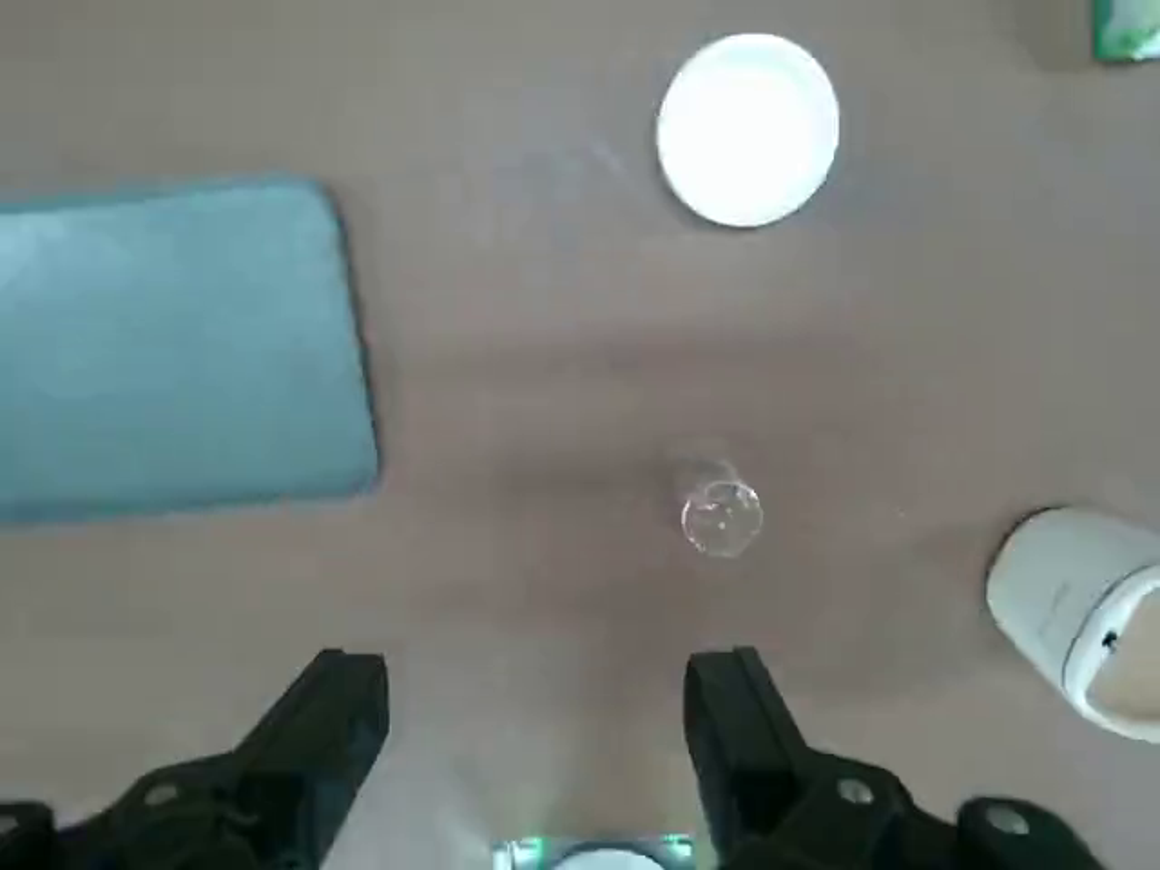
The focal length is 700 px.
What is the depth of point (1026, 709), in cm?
65.1
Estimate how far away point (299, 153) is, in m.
0.506
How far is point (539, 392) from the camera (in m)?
0.559
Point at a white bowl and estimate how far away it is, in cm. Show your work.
Position in the image: (747, 127)
Edge pixels: (655, 130), (840, 130)
Apparent span = 840 − 655 = 185 px
Real span ≈ 12.3 cm
Distance from the camera = focal length × real span / apparent span = 700 × 12.3 / 185 = 46.5 cm
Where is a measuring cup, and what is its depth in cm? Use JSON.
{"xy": [720, 519], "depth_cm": 58.9}
